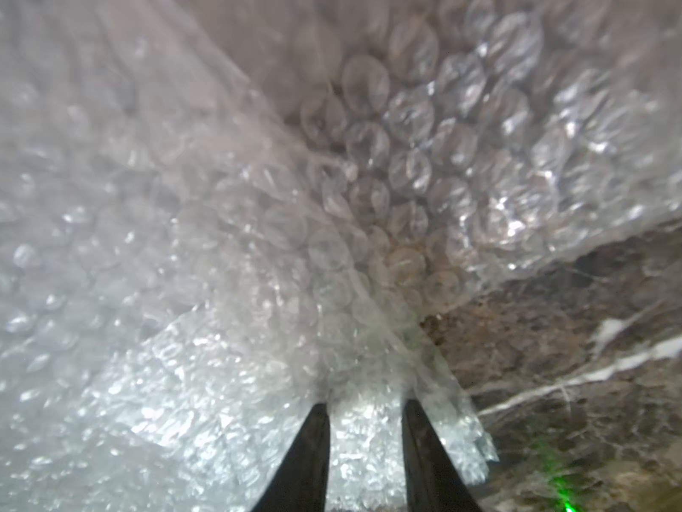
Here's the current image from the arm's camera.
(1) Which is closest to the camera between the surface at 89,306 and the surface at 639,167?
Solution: Pretty sure it's the surface at 639,167.
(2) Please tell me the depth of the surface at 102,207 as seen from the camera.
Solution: It's 3.0 in away.
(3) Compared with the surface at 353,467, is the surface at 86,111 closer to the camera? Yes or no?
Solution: Yes.
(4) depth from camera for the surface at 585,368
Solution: The camera is 3.2 in from the surface at 585,368.
